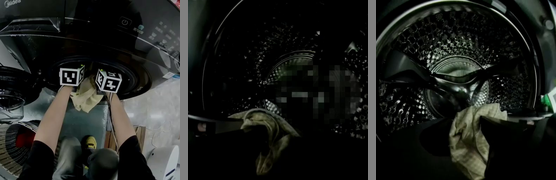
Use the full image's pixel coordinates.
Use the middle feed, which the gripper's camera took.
What's the depth of the surface at (264, 81) in this frame?
Answer: Around 0.497 m.
How far away from the viewer does the surface at (281, 72) sit?
Answer: The surface at (281, 72) sits about 0.433 m away.
When you look at this picture and think about how far things are from the camera, which would you say is nearer, the surface at (289, 64) or the surface at (269, 77)?
Answer: I'd say the surface at (289, 64).
How far from the camera would you say the surface at (301, 66) is?
Answer: Roughly 0.369 m from the viewpoint.
How far is the surface at (289, 64) located from the surface at (264, 81)?
Answer: Somewhere around 0.217 m.
Tell me the distance between the camera and the surface at (262, 100).
Answer: That's 0.490 m.
Range to the surface at (279, 71)?
Answer: Roughly 0.441 m.
